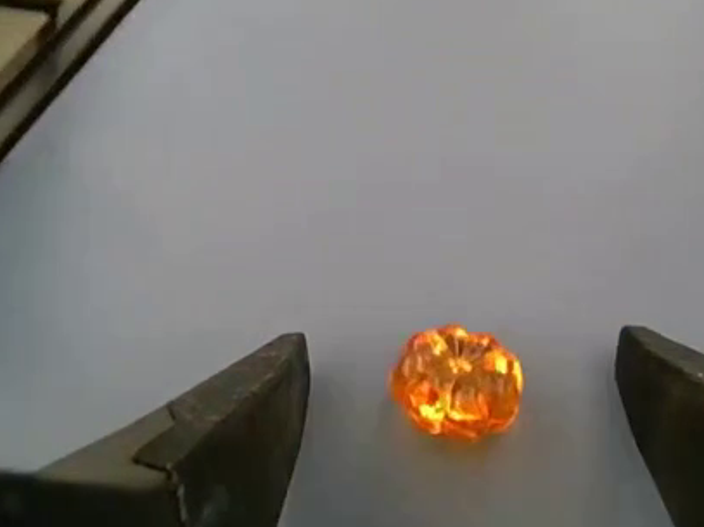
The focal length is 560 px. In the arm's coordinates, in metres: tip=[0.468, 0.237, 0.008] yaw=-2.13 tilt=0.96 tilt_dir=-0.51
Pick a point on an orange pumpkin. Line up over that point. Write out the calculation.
Orange pumpkin: at (457, 379)
Spot straight below the gripper: (462, 361)
Error right in the image ≈ -0.002 m
Error up in the image ≈ -0.007 m
Image right, in the arm's axes = (cos(yaw), sin(yaw)) = (cos(-2.13), sin(-2.13)) = (-0.531, -0.848)
Image up, in the arm's axes = (-sin(yaw), cos(yaw)) = (0.848, -0.531)
Move = error right * image right + error up * image up = -0.002 * (-0.531, -0.848) + (-0.007) * (0.848, -0.531) = (-0.005, 0.005) m
Goal = tip + move = (0.468, 0.237) + (-0.005, 0.005) = (0.463, 0.242) m
Distance to move = sqrt((-0.005)^2 + 0.005^2) = 0.007 m
Already lined up (within 0.02 m)? 0.007 < 0.02, so yes
